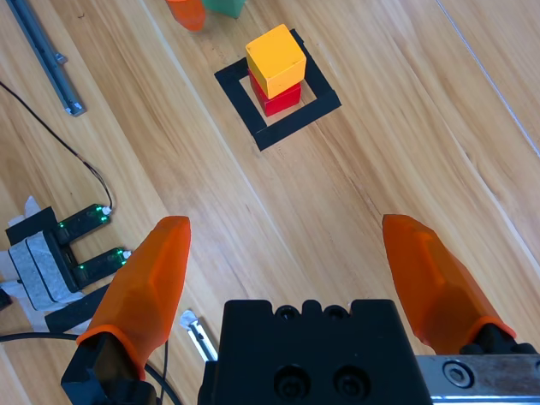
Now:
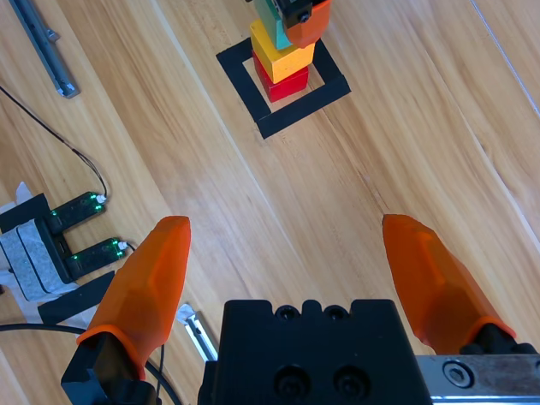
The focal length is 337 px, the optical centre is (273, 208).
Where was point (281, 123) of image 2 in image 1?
[277, 136]
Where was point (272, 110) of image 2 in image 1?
[268, 124]
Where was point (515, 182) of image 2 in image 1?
[499, 187]
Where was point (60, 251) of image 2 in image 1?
[67, 261]
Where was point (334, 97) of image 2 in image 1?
[325, 110]
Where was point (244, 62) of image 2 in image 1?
[240, 80]
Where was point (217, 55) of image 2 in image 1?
[215, 73]
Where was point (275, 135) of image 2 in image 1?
[271, 147]
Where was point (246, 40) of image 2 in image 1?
[242, 60]
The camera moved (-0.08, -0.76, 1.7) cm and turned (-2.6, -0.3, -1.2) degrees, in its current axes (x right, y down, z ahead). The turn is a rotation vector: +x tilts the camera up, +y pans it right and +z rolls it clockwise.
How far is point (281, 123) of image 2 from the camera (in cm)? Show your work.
In image 1: (277, 136)
Lens distortion: small
With the camera's turn undone = (277, 136) rotated by (2.6, 0.3, 1.2) degrees = (281, 120)
Parallax in y = 120 - 123 = -3 px, too small to triangulate
Depth: about 34.3 cm
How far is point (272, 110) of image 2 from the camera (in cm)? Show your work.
In image 1: (268, 124)
Lens distortion: small
With the camera's turn undone = (268, 124) rotated by (2.6, 0.3, 1.2) degrees = (272, 107)
Parallax in y = 107 - 110 = -3 px, too small to triangulate
Depth: about 34.4 cm
